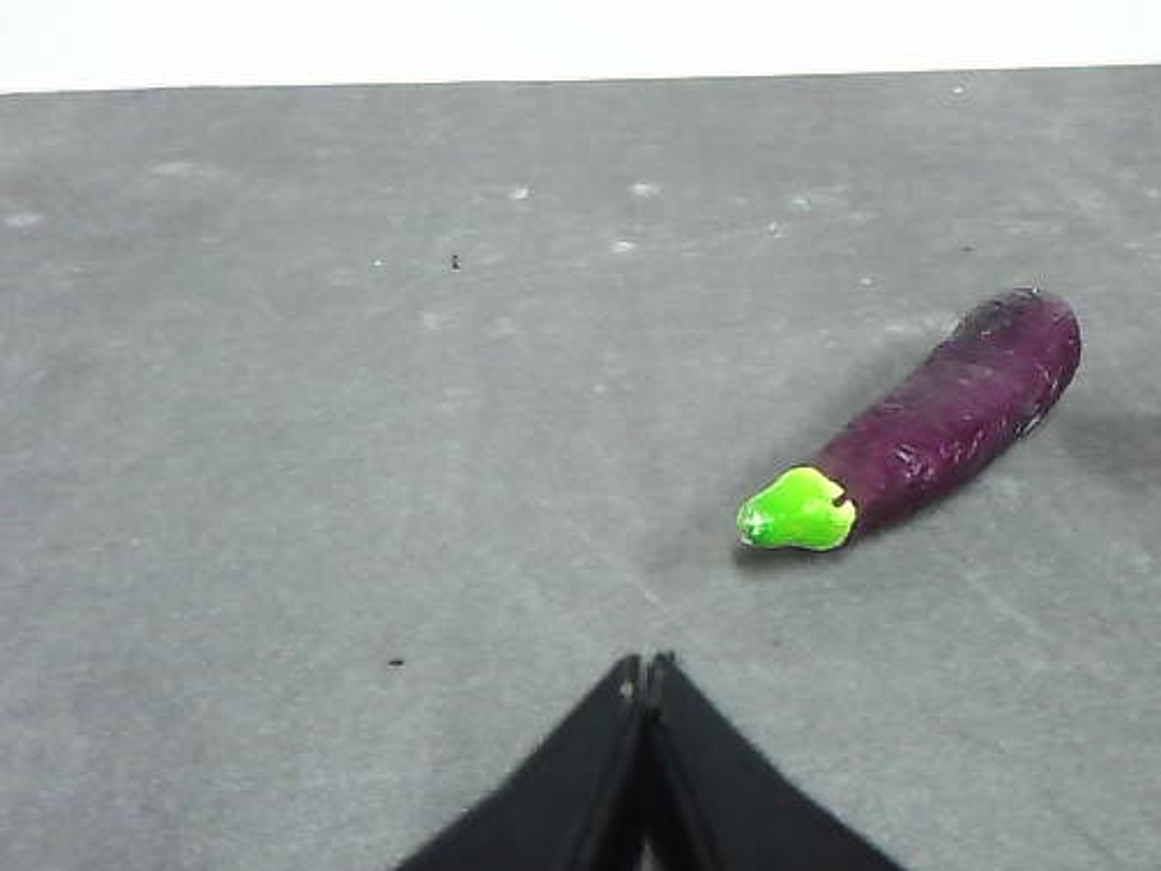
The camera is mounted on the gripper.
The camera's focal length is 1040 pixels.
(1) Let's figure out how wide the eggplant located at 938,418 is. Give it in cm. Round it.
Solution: roughly 3 cm
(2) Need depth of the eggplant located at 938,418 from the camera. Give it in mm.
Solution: I'd say 315 mm.
